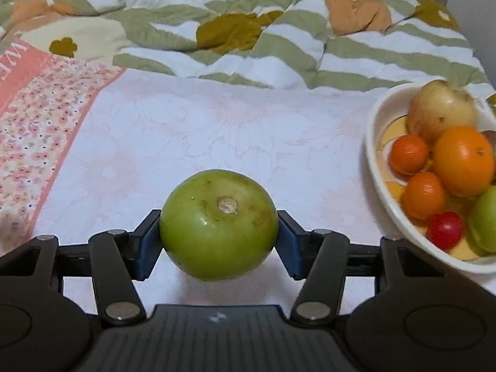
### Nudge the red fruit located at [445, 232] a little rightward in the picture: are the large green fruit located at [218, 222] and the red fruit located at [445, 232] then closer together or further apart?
further apart

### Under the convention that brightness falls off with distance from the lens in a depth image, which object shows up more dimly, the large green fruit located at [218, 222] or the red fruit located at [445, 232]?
the red fruit

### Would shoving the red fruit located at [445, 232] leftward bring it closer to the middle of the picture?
yes

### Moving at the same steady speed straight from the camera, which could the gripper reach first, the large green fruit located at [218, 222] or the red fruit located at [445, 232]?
the large green fruit

